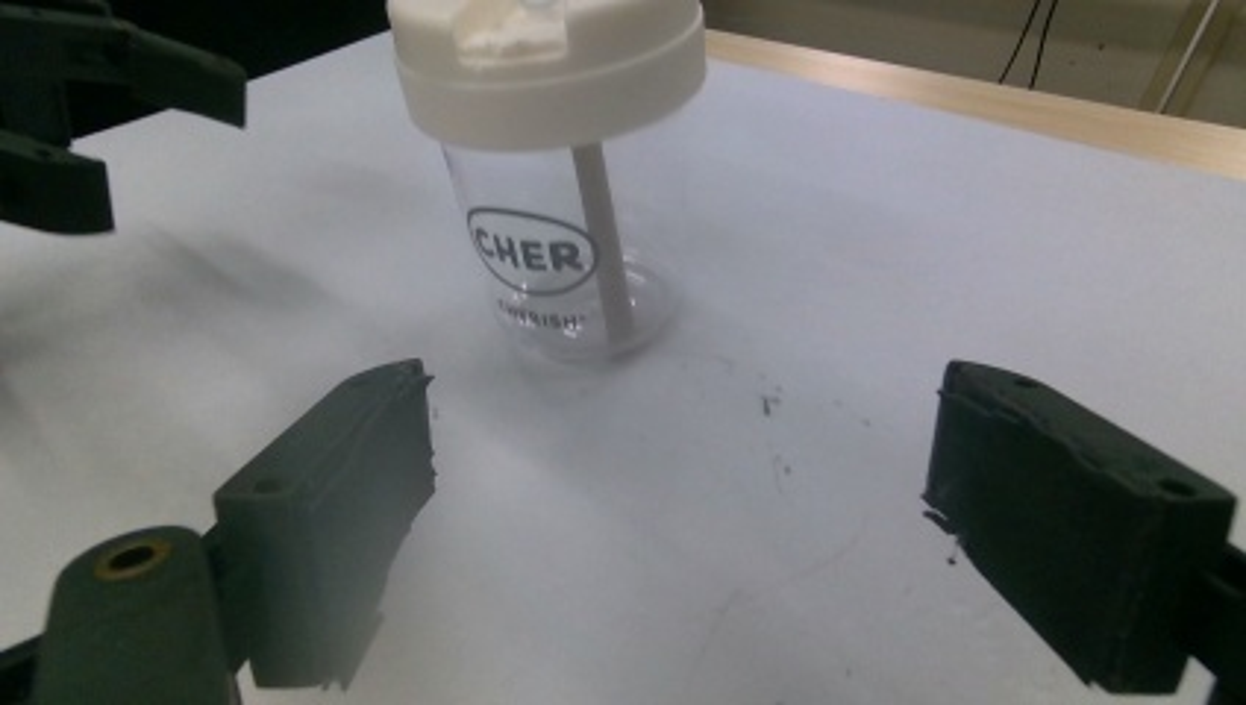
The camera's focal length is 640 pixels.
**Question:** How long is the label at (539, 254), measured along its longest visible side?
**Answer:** Looks like 36 millimeters.

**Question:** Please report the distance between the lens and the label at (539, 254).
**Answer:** 181 millimeters from the camera.

